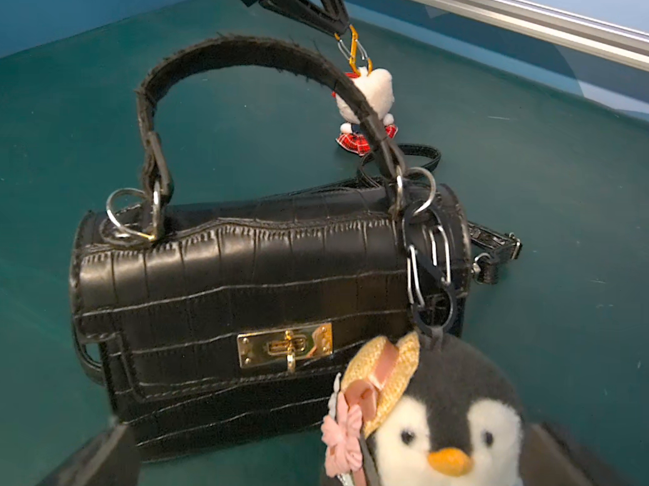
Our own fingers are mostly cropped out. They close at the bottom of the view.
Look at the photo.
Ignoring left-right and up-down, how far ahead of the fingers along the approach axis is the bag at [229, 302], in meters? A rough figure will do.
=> I'd say 0.09 m.
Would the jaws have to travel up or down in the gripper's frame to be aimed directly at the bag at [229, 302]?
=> It's down in the gripper's frame.
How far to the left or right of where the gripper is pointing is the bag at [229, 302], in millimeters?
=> Looks like 40 mm to the left.
